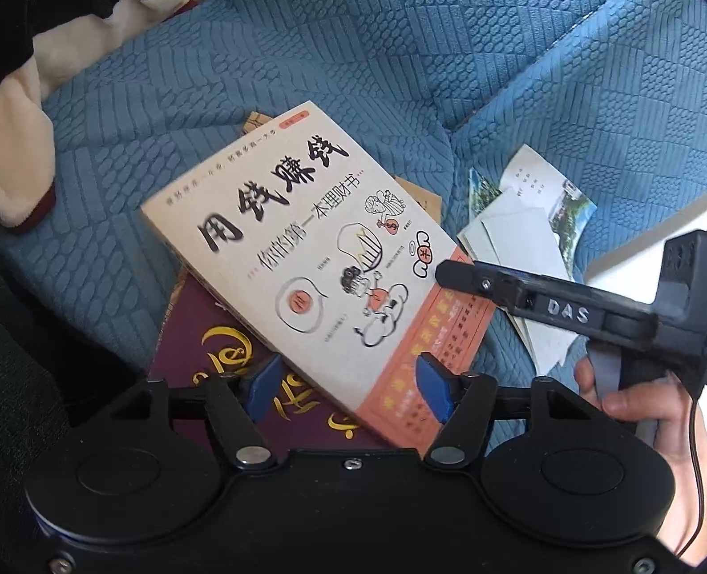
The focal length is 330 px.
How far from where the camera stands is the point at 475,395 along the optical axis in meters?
0.088

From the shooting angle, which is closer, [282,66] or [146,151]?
[146,151]

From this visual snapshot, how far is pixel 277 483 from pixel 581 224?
57.3 centimetres

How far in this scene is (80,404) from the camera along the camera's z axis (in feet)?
0.410

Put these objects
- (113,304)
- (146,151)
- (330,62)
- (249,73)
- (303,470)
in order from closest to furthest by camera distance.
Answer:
(303,470) < (113,304) < (146,151) < (249,73) < (330,62)

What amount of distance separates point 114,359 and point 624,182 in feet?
1.986

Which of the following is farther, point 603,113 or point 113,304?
point 603,113

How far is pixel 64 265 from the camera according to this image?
5.42 inches

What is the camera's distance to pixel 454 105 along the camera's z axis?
0.352 meters

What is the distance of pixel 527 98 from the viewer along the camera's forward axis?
11.84 inches

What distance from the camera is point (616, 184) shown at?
1.212ft

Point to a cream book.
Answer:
(283, 247)

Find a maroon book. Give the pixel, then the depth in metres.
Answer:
(212, 354), 0.158 metres

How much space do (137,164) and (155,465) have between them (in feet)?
0.665

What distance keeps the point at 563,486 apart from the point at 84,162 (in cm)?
27.2

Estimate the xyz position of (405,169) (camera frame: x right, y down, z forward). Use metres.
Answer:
(0.051, -0.115, 0.310)

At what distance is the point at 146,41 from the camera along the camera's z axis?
0.667 ft

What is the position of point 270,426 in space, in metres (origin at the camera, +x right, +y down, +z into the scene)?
(-0.043, 0.072, 0.159)

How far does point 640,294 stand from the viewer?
461mm
